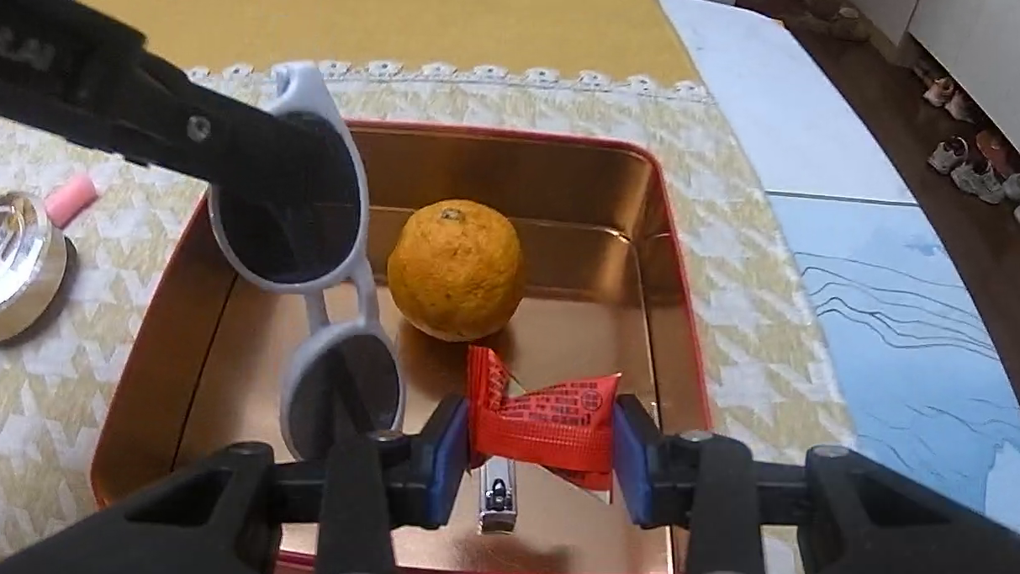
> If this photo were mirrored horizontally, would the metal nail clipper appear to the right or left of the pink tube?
Left
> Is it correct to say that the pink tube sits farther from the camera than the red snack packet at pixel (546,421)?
Yes
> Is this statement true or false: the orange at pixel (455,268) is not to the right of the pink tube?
False
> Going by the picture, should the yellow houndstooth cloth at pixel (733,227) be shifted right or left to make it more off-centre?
Right
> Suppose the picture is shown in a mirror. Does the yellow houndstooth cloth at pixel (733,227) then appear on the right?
No
